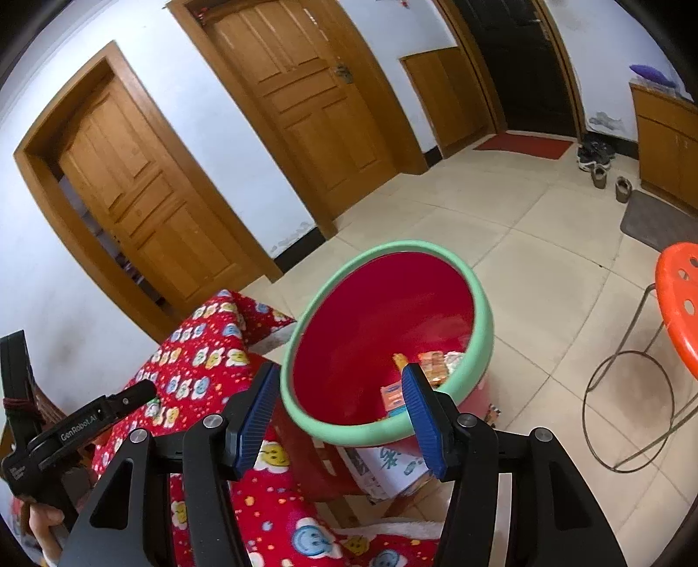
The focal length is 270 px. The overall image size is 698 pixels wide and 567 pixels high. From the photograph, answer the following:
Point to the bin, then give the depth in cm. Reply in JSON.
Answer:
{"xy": [482, 300], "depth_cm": 21.7}

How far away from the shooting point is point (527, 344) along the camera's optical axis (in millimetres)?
649

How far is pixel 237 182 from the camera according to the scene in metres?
1.331

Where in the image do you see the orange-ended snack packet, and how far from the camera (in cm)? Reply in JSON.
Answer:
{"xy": [433, 364], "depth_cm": 41.8}

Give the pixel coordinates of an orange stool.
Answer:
[680,297]

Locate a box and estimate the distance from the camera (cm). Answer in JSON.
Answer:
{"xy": [388, 467], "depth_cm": 38.3}

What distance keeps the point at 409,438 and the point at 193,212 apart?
1.752 meters

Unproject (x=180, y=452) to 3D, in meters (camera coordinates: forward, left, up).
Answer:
(0.062, 0.050, -0.048)

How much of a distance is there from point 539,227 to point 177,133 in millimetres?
1844

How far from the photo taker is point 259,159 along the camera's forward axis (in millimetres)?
1329

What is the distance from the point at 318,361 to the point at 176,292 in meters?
1.845

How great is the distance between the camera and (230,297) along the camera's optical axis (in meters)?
0.499

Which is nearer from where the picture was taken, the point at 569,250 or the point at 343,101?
the point at 569,250

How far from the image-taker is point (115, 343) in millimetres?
1319

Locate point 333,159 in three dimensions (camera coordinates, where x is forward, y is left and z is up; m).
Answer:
(1.727, 0.066, 0.982)

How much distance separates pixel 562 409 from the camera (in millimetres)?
469

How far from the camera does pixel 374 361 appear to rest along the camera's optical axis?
43.7 centimetres

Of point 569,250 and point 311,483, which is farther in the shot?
point 569,250

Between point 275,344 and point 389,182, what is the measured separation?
1.771 meters

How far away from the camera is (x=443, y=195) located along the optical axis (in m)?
1.458
